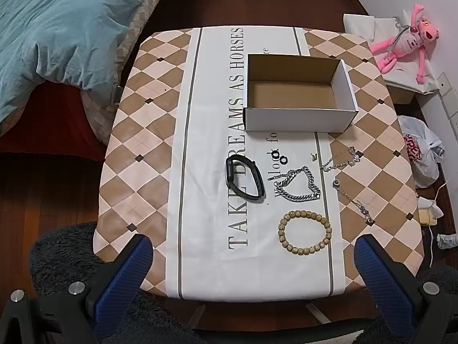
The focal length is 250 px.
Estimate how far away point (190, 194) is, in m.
0.374
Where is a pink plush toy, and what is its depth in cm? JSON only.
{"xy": [413, 39], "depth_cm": 73.7}
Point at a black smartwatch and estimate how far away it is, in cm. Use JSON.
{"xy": [233, 158], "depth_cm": 37.7}
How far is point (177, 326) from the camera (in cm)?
27.8
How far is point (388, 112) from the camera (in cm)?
44.3
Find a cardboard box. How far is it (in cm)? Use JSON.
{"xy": [293, 93], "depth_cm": 44.9}
